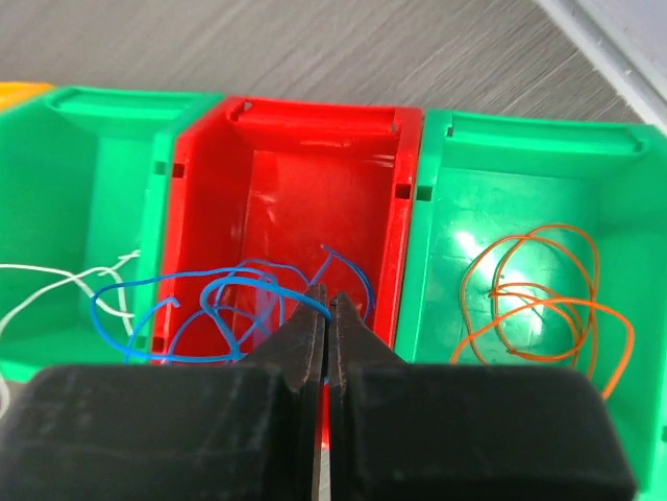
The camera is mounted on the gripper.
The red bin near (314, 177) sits 11 inches from the camera.
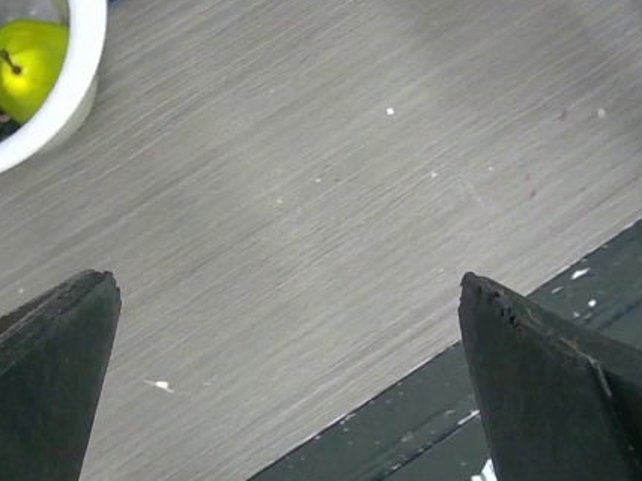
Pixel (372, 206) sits 19 inches from the camera.
